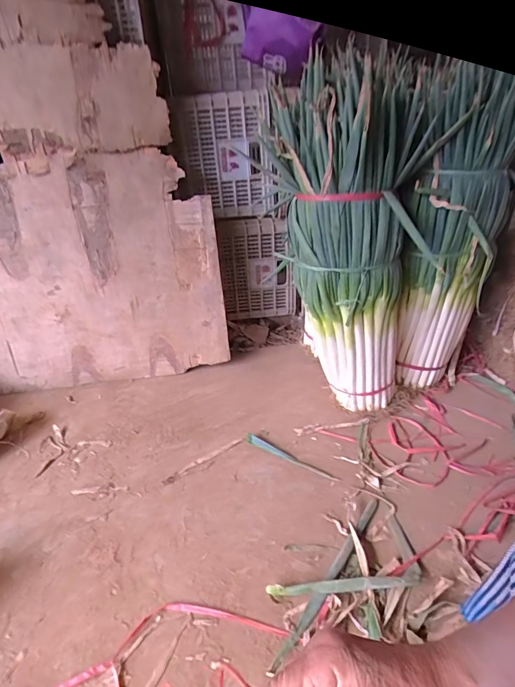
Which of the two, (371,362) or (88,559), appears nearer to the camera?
(88,559)

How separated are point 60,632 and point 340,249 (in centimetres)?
99.3

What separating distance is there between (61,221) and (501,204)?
1.28 meters

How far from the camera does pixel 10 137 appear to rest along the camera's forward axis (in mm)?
1130

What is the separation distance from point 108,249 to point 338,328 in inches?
31.50

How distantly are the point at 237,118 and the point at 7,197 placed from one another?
79.2 cm

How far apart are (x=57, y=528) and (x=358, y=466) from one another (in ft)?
2.46

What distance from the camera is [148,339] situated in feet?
4.56

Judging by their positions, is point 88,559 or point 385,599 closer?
point 385,599

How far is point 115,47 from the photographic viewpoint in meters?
1.11

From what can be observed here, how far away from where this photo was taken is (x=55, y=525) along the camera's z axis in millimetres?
919

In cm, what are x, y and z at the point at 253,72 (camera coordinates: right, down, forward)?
(-1.5, -96.8, 137.6)

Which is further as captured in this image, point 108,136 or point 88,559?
point 108,136

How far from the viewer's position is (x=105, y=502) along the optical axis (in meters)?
0.96

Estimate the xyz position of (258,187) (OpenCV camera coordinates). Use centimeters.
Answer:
(0.5, -57.0, 140.7)

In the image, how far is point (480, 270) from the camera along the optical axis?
1028mm

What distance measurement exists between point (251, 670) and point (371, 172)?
3.259 ft

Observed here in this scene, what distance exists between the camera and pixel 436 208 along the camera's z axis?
963 millimetres

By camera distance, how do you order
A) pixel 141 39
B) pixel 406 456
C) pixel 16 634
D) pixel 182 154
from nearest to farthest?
1. pixel 16 634
2. pixel 406 456
3. pixel 141 39
4. pixel 182 154

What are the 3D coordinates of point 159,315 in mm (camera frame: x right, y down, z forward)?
(-348, -99, 1360)

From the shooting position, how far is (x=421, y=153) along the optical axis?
945 mm

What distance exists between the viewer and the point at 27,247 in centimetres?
125.9

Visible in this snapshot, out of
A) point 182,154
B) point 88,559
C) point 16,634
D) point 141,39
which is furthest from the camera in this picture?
point 182,154
